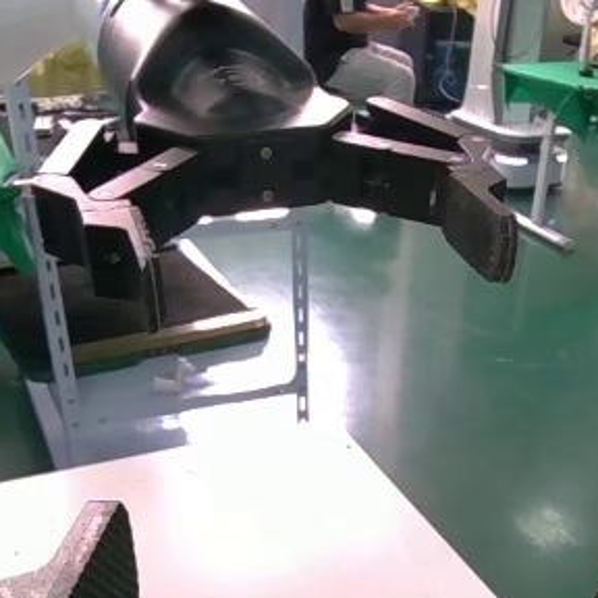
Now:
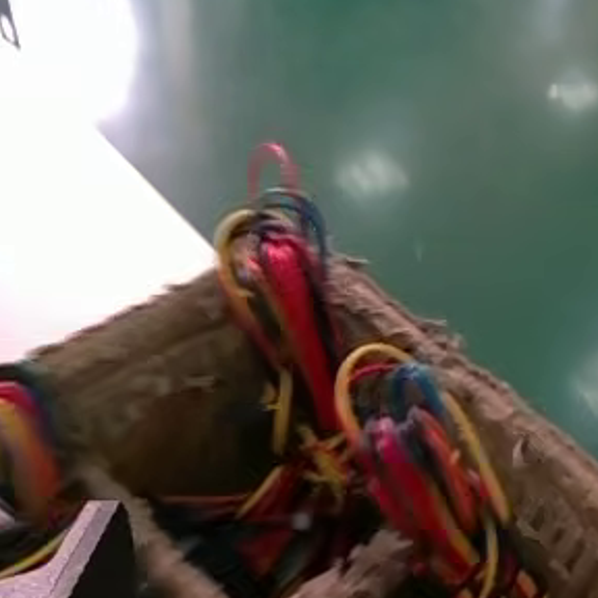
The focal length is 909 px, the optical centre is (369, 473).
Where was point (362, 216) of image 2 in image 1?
[571, 568]
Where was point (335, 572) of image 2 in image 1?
out of view
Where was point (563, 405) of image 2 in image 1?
out of view
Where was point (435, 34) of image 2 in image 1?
out of view
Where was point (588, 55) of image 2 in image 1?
out of view
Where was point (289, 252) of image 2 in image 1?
out of view
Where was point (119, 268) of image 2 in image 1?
out of view
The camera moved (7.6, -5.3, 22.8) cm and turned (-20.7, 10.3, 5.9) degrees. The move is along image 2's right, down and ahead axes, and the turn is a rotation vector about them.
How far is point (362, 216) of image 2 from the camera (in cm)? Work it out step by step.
Same point in image 1: (571, 568)
Lens distortion: small
With the camera's turn undone = (571, 568) rotated by (20.7, -10.3, -5.9) degrees = (398, 222)
Disparity in x = 398 - 362 = 36 px
Pixels from centre = 398 - 369 = 29 px
Depth = (focal length * move right - pixels from centre * move ahead) / disparity = (909 * 7.6 - 29 * 22.8) / 36 = (6908.4 - 661.2) / 36 = 6247.2 / 36 = 173.5 cm
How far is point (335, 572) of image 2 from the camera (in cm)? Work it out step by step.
Same point in image 1: out of view, so can't triangulate
Estimated depth: about 25.8 cm
